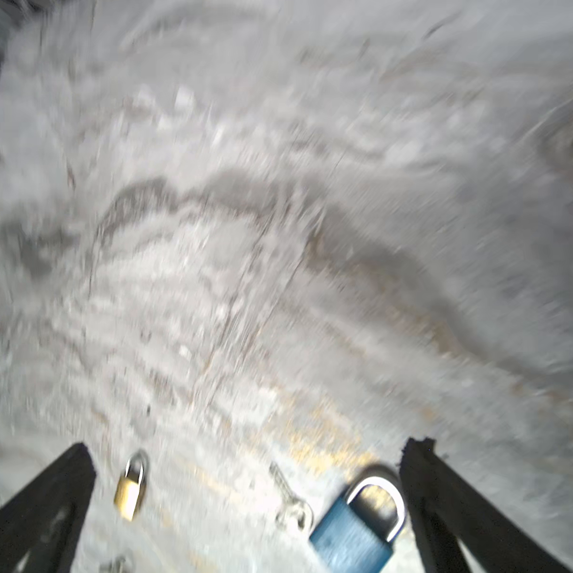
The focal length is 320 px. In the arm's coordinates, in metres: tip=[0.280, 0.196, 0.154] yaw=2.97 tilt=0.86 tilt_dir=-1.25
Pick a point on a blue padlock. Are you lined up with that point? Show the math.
Blue padlock: pixel (354, 550)
Spot straight below the gripper: (344, 410)
Error right in the picture ≈ 0.002 m
Error up in the picture ≈ -0.070 m
Picture right, in the arm's axes = (cos(yaw), sin(yaw)) = (cos(2.97), sin(2.97)) = (-0.985, 0.171)
Picture up, in the arm's axes = (-sin(yaw), cos(yaw)) = (-0.171, -0.985)
Move = error right × picture right + error up × picture up = 0.002 × (-0.985, 0.171) + (-0.070) × (-0.171, -0.985) = (0.010, 0.069) m
New position = tip + move = (0.280, 0.196) + (0.010, 0.069) = (0.290, 0.265) m
Distance to move = √(0.010² + 0.069²) = 0.070 m
Lined up (within 0.02 m)? 0.070 ≥ 0.02, so no
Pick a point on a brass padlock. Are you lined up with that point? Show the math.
Brass padlock: pixel (127, 500)
Spot straight below the gripper: (344, 410)
Error right in the picture ≈ -0.191 m
Error up in the picture ≈ -0.077 m
Picture right, in the arm's axes = (cos(yaw), sin(yaw)) = (cos(2.97), sin(2.97)) = (-0.985, 0.171)
Picture up, in the arm's axes = (-sin(yaw), cos(yaw)) = (-0.171, -0.985)
Move = error right × picture right + error up × picture up = -0.191 × (-0.985, 0.171) + (-0.077) × (-0.171, -0.985) = (0.201, 0.043) m
New position = tip + move = (0.280, 0.196) + (0.201, 0.043) = (0.481, 0.239) m
Distance to move = √(0.201² + 0.043²) = 0.206 m
Lined up (within 0.02 m)? 0.206 ≥ 0.02, so no
